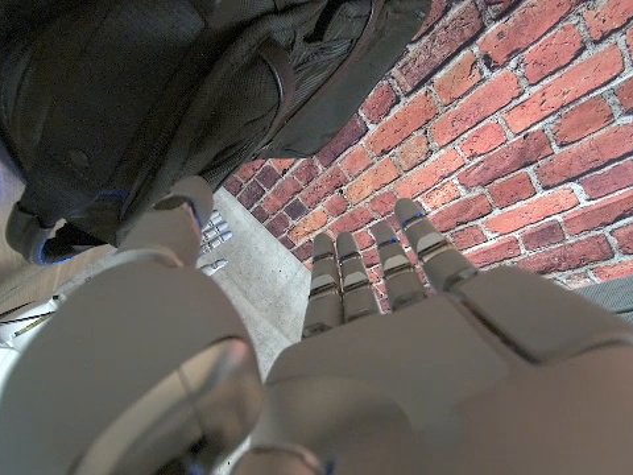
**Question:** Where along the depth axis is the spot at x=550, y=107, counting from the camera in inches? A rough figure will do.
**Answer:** 22 in

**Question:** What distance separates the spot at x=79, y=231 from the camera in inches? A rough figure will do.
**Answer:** 12 in

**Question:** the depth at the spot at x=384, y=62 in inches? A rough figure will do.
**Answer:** 16 in

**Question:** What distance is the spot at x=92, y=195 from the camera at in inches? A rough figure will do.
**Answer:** 8 in

